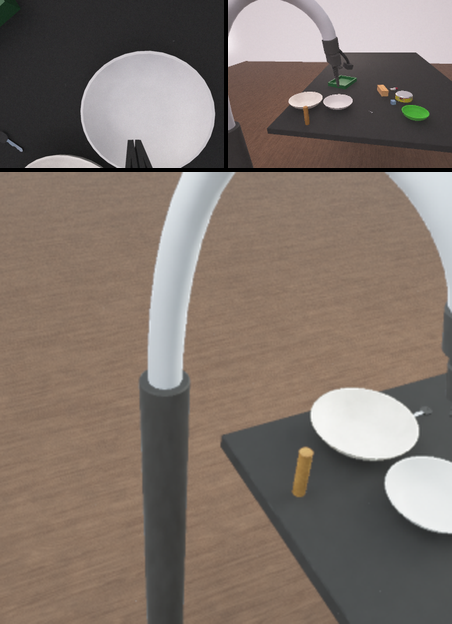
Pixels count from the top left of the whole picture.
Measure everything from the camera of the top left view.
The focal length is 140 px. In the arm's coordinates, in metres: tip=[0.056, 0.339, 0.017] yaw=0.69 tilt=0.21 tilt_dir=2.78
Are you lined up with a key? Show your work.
Key: at (7, 139)
Spot straight below the gripper: (133, 101)
Error right in the picture ≈ -0.200 m
Error up in the picture ≈ -0.067 m
Picture right, in the arm's axes = (cos(yaw), sin(yaw)) = (cos(0.69), sin(0.69)) = (0.771, 0.637)
Picture up, in the arm's axes = (-sin(yaw), cos(yaw)) = (-0.637, 0.771)
Move = error right · picture right + error up · picture up = -0.200 · (0.771, 0.637) + (-0.067) · (-0.637, 0.771) = (-0.112, -0.179) m
Goal = tip + move = (0.056, 0.339) + (-0.112, -0.179) = (-0.056, 0.160) m
Distance to move = √((-0.112)² + (-0.179)²) = 0.211 m
Lined up (within 0.02 m)? 0.211 ≥ 0.02, so no
